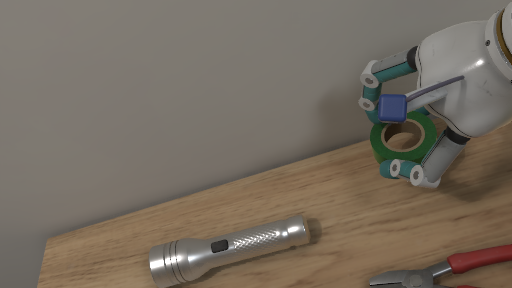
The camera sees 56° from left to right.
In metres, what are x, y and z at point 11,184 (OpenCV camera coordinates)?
(-0.279, 0.046, 0.544)

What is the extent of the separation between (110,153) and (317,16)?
0.879 ft

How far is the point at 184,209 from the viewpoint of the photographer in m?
0.57

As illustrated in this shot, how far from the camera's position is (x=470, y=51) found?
1.073 feet

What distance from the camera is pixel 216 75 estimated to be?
47.1 centimetres

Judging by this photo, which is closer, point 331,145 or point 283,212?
point 283,212

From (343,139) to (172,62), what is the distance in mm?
222

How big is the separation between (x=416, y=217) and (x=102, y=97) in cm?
33.2

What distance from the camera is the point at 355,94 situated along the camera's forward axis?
51.2 centimetres

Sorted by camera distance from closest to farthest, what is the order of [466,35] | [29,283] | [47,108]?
[466,35] < [47,108] < [29,283]

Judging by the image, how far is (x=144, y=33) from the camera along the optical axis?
0.43 metres

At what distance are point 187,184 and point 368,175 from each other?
21.5cm

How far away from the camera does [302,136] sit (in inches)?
21.54

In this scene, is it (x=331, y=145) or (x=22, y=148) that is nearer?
(x=22, y=148)

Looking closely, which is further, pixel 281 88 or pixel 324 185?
pixel 324 185

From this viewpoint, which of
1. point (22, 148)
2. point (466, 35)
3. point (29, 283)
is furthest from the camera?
point (29, 283)

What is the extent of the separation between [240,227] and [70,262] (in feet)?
0.71

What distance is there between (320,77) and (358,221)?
0.15 meters

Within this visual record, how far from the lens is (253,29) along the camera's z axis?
439 mm

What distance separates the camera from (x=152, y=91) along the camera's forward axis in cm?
47.5

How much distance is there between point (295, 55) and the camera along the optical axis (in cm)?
46.6

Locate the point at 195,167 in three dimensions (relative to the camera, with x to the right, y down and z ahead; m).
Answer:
(-0.071, 0.028, 0.562)

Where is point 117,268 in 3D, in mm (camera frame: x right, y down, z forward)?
(-158, 142, 546)
